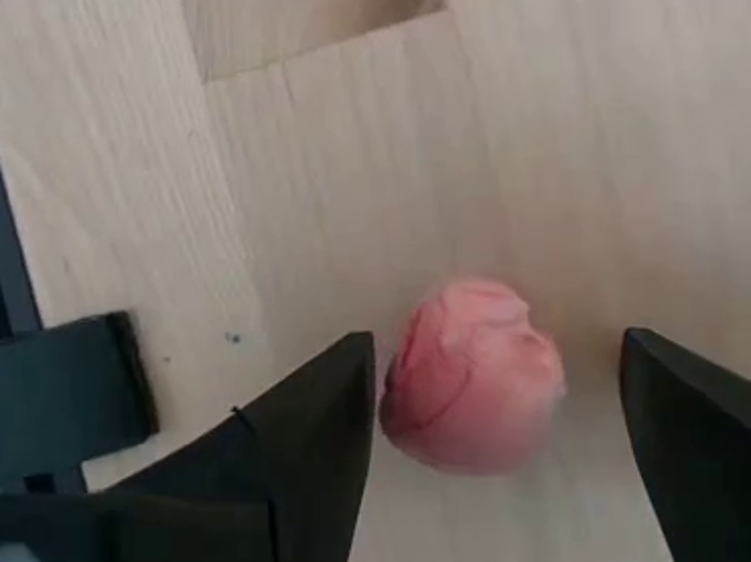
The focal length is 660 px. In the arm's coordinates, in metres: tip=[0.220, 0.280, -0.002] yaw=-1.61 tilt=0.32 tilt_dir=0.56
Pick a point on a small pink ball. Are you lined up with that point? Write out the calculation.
Small pink ball: at (473, 374)
Where the gripper would land: (495, 356)
Offset right in the image ≈ -0.002 m
Offset up in the image ≈ 0.001 m
Image right, in the arm's axes = (cos(yaw), sin(yaw)) = (cos(-1.61), sin(-1.61)) = (-0.039, -0.999)
Image up, in the arm's axes = (-sin(yaw), cos(yaw)) = (0.999, -0.039)
Move = offset right × image right + offset up × image up = -0.002 × (-0.039, -0.999) + 0.001 × (0.999, -0.039) = (0.001, 0.002) m
New position = tip + move = (0.220, 0.280) + (0.001, 0.002) = (0.221, 0.282) m
Length of the move = √(0.001² + 0.002²) = 0.002 m
Lined up (within 0.02 m)? 0.002 < 0.02, so yes
